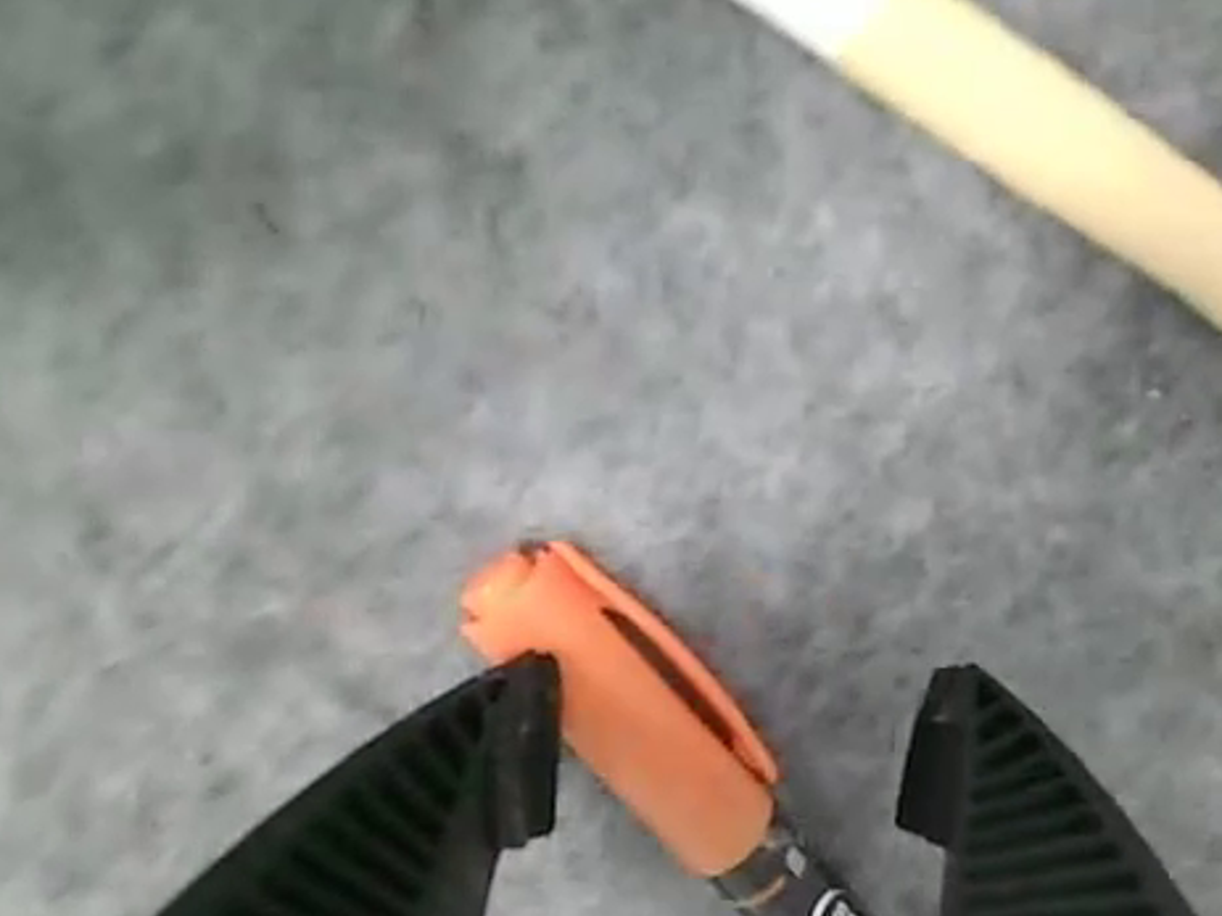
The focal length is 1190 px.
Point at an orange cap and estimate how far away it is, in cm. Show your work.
Pixel: (653, 721)
Opposite edges: (497, 562), (763, 835)
Size in the image = sqrt((763 - 497)^2 + (835 - 562)^2) = 381 px
Real size: about 4.1 cm
Distance from the camera = focal length * real size / size in the image = 1190 * 4.1 / 381 = 12.8 cm
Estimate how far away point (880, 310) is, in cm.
11.9
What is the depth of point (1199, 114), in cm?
11.8
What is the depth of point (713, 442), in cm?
12.1
